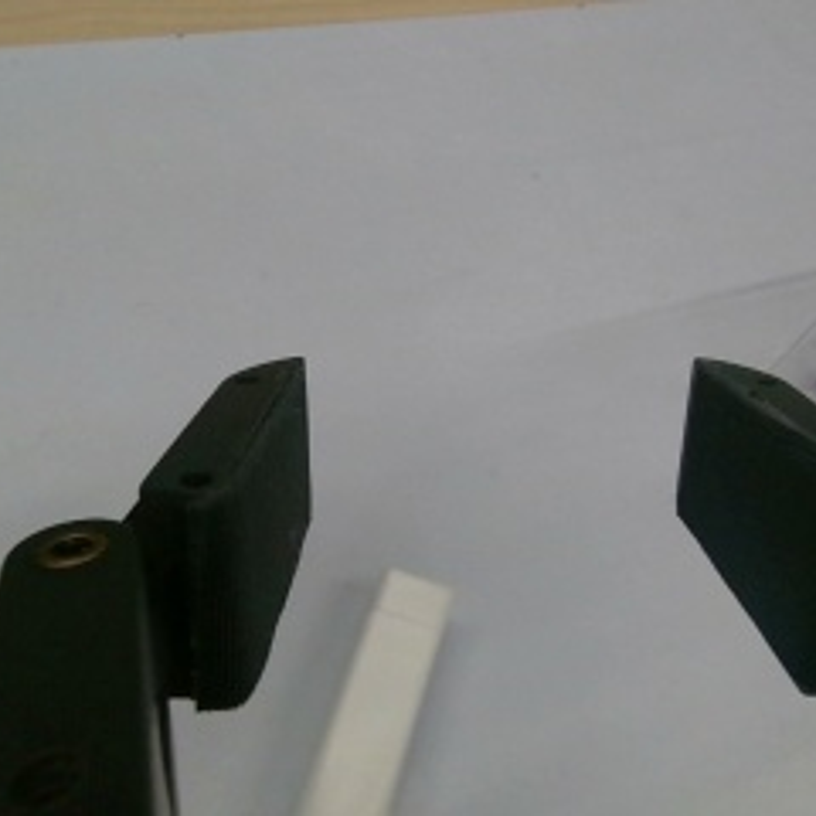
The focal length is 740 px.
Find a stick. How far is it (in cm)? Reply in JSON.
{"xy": [385, 698], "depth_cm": 18.2}
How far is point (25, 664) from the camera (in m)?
0.057
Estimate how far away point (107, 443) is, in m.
0.213
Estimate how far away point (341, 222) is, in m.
0.272
